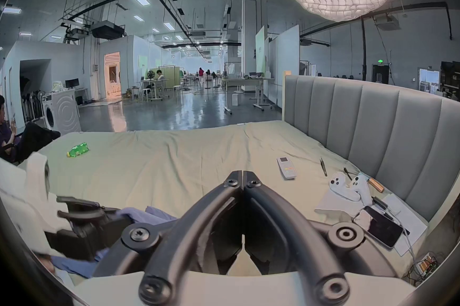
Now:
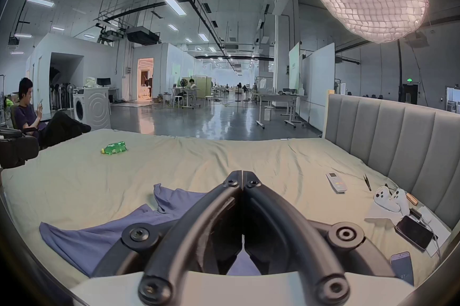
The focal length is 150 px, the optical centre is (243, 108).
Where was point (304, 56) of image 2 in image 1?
[270, 39]
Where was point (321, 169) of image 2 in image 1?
[273, 153]
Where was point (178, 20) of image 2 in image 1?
[143, 10]
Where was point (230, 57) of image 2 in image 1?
[198, 44]
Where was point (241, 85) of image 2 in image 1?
[210, 71]
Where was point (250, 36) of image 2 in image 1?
[217, 21]
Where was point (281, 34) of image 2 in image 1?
[248, 19]
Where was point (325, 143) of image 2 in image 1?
[283, 126]
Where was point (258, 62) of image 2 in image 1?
[226, 48]
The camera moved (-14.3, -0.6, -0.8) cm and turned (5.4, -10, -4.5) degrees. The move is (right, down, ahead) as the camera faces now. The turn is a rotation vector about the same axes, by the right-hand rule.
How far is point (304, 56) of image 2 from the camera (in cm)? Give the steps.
Same point in image 1: (270, 39)
Lens distortion: too large to triangulate
Estimated depth ~ 403.8 cm
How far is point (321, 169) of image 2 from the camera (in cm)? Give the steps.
Same point in image 1: (273, 153)
Lens distortion: too large to triangulate
Estimated depth ~ 62.1 cm
